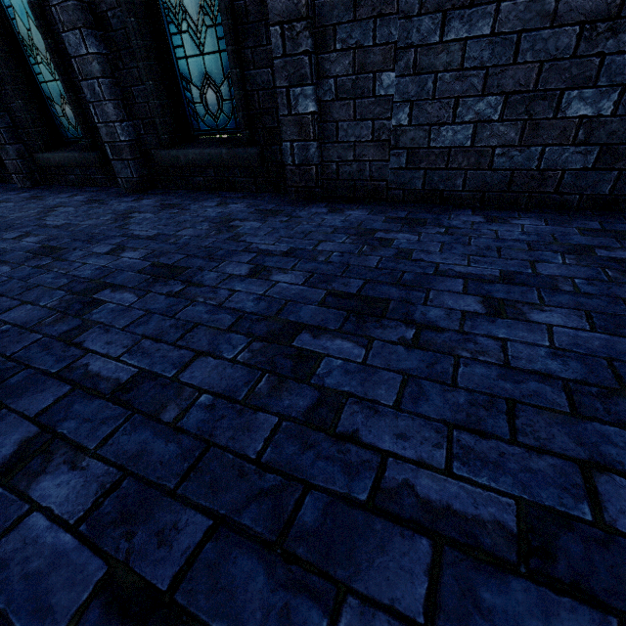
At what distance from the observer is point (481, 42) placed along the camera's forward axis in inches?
98.4

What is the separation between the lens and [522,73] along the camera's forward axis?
98.3 inches

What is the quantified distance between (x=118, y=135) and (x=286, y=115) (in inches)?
107

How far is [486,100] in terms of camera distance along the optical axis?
267cm

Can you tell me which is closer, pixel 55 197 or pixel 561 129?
pixel 561 129

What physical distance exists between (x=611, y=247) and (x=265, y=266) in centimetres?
239

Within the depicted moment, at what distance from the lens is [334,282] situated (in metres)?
2.01

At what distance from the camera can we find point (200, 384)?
4.38 feet

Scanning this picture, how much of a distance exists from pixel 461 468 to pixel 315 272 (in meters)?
1.47

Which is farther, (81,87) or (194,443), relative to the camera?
(81,87)

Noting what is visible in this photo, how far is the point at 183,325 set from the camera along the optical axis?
1721 millimetres

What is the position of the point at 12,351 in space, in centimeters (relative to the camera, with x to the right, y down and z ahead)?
(-156, 20, 163)

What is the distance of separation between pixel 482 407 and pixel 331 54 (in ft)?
11.0

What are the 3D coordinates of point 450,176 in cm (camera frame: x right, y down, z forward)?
(135, -134, 308)

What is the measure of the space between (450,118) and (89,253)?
3.45 meters

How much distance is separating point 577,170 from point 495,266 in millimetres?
1549

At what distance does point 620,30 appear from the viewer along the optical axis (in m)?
2.19

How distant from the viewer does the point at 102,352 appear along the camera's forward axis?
157 centimetres

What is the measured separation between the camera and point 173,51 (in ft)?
13.1

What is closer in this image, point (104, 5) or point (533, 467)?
point (533, 467)

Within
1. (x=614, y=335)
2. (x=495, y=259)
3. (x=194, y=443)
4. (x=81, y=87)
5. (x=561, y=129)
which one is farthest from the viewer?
(x=81, y=87)

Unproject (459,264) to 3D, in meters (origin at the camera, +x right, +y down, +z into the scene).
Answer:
(0.98, -0.32, 2.09)

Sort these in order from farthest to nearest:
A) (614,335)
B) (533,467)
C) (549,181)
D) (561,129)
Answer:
(549,181) > (561,129) > (614,335) > (533,467)
